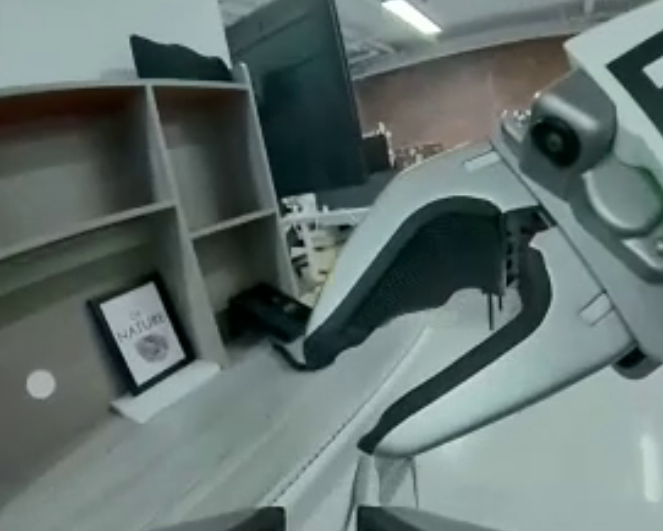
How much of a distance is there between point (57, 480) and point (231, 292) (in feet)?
1.792

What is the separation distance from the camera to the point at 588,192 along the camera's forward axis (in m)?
0.106

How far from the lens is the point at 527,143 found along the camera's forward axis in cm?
11.7

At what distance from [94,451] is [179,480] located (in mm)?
210

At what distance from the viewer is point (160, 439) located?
1.671ft

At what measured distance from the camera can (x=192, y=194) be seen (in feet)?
2.612

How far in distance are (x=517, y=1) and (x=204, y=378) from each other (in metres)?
5.477

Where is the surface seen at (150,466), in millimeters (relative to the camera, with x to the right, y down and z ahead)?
(-264, 282, 449)

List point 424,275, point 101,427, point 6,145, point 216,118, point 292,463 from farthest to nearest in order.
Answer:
point 216,118 → point 101,427 → point 6,145 → point 292,463 → point 424,275

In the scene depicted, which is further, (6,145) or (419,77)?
(419,77)

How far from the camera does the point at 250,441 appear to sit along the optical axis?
0.477m

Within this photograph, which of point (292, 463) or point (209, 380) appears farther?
point (209, 380)

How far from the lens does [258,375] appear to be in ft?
2.167

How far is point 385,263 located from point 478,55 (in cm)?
591.2

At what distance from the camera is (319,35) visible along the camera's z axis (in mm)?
1132

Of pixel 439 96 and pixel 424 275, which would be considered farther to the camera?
pixel 439 96

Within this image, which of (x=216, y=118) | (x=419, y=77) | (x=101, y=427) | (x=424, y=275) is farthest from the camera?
(x=419, y=77)

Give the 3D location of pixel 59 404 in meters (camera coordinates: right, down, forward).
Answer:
(-0.482, 0.231, 0.532)

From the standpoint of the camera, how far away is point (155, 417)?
0.574 metres

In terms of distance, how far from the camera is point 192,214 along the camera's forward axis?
0.795 meters

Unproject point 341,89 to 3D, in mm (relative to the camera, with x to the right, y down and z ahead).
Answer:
(31, -569, 1160)

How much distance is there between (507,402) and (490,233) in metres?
0.068

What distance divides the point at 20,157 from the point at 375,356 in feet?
2.311
